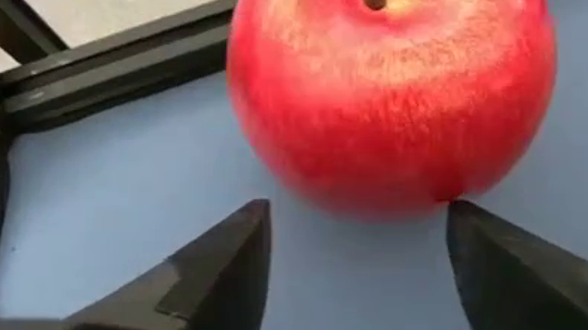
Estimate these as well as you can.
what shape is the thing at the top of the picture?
round, with a dip on top
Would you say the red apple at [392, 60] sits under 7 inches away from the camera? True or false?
True.
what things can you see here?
there's a red apple, a pair of dark gripper fingers, a blue-grey surface and a black frame or rail along the back.
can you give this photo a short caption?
red apple near a black gripper
